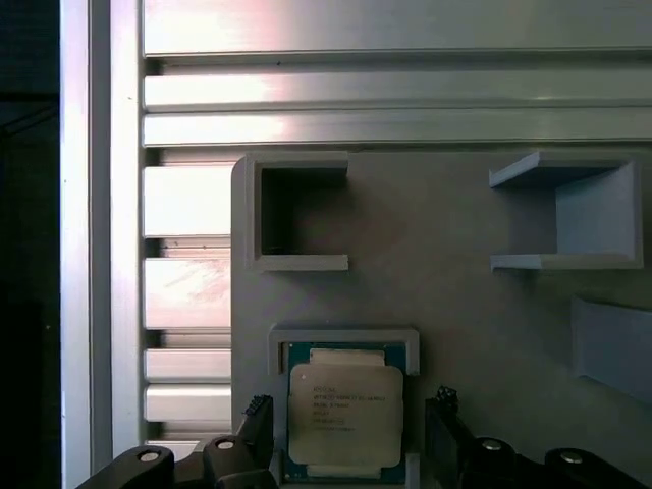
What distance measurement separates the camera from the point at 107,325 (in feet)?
0.581

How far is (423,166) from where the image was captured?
0.168m

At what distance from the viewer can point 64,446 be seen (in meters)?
0.175

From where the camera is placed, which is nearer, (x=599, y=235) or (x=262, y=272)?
(x=599, y=235)

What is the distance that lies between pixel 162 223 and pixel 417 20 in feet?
0.464

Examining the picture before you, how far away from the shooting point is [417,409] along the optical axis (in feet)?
0.539

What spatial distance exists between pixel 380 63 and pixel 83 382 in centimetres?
19.1

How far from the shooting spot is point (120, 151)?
176 millimetres

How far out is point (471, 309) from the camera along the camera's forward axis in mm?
166

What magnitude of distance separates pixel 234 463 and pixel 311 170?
9.0 cm

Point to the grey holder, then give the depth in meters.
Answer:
[479,307], 0.166 meters

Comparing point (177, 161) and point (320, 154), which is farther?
point (177, 161)

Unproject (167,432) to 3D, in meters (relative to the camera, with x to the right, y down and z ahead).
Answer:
(-0.069, 0.081, 0.177)

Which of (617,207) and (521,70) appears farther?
(521,70)

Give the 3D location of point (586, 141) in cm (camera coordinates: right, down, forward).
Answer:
(11.3, -4.7, 17.3)

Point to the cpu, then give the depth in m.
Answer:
(346, 418), 0.150 m

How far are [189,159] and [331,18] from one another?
87mm

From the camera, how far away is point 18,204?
3.384 feet

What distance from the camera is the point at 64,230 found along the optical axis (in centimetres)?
17.5
